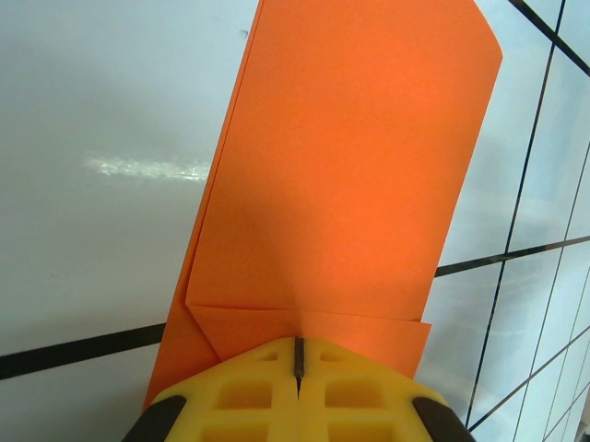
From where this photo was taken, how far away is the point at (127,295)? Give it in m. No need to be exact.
roughly 0.06 m

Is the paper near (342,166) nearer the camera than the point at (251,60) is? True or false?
false

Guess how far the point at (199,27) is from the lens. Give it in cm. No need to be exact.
roughly 6 cm

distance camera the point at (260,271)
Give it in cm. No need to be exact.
roughly 8 cm

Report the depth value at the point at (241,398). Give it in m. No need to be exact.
roughly 0.07 m

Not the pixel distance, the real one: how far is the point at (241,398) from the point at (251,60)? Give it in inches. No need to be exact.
roughly 3 in

